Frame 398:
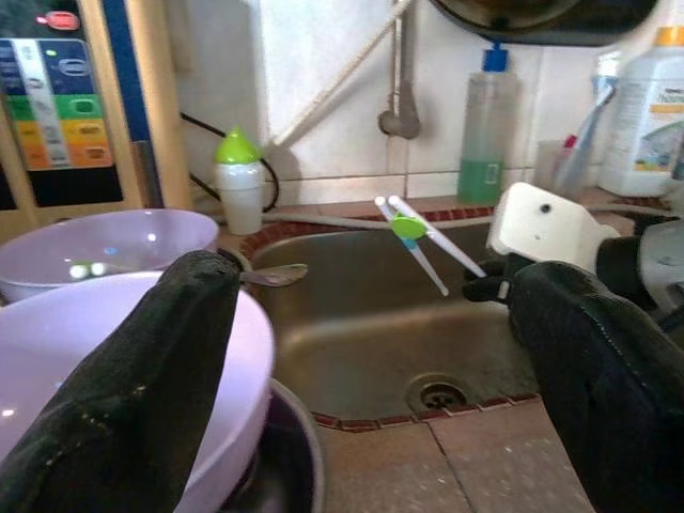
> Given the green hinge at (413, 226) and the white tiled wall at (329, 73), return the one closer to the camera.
green hinge
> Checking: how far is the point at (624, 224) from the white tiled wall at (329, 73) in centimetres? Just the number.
42
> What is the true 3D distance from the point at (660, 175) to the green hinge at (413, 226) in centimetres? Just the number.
53
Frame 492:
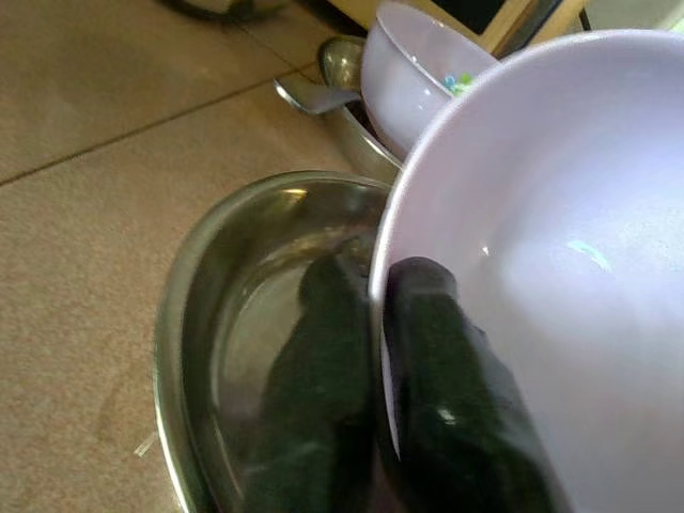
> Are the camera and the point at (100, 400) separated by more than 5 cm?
yep
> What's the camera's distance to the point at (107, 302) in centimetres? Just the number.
13
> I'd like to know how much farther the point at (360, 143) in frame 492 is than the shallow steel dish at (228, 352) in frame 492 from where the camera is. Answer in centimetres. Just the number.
7
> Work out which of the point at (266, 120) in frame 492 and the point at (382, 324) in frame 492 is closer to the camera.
point at (382, 324) in frame 492
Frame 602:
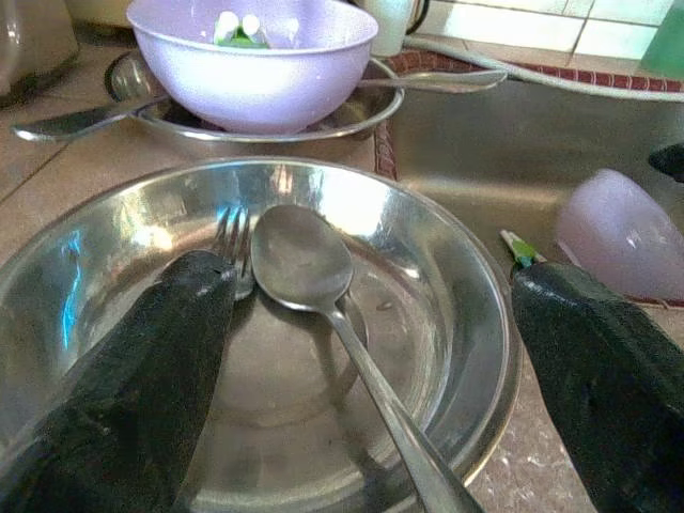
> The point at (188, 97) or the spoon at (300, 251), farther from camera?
point at (188, 97)
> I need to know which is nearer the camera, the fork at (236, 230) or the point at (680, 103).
fork at (236, 230)
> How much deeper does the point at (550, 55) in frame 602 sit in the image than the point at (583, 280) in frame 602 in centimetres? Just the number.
40
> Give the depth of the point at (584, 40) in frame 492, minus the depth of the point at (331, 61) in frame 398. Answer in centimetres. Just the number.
-45
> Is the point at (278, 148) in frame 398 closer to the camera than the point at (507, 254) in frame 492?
nope
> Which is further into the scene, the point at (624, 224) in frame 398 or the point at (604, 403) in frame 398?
point at (624, 224) in frame 398
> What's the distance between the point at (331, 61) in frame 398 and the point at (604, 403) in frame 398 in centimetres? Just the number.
55
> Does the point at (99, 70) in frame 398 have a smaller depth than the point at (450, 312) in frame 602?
nope
